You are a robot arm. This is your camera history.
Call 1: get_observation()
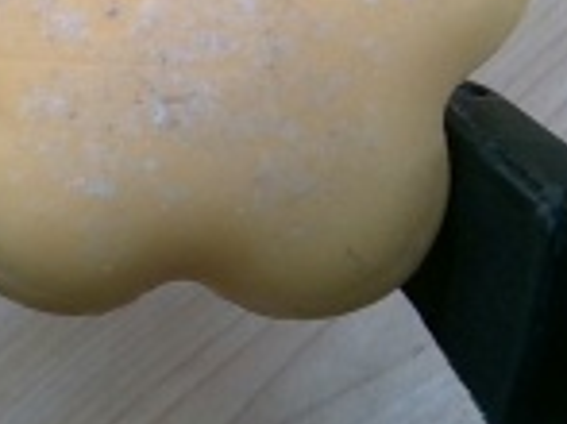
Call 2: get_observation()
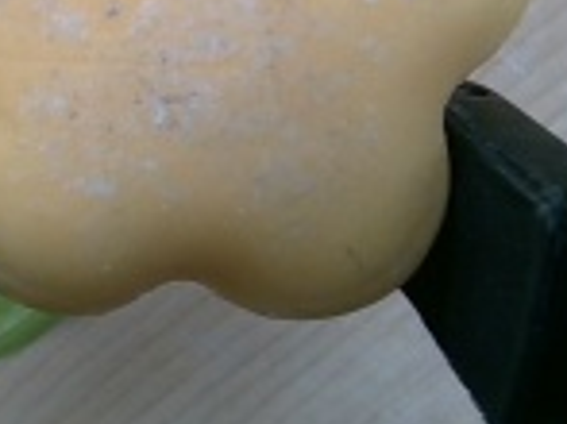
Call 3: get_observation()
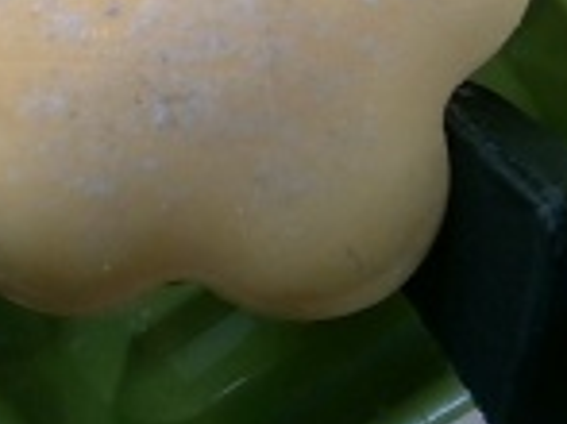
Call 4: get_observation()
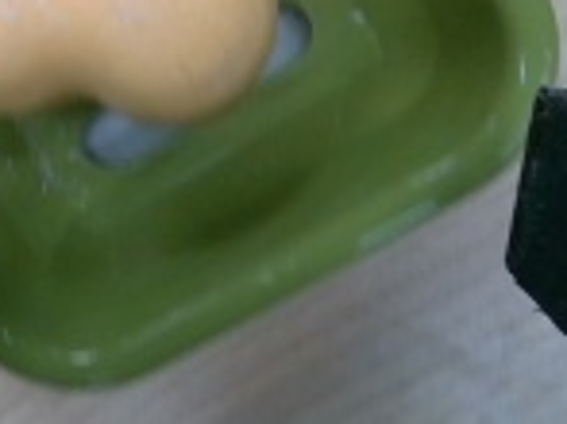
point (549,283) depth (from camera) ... 0.102 meters
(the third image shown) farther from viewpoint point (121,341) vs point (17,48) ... point (121,341)
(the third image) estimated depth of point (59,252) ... 0.072 meters
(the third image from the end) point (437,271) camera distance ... 0.094 meters
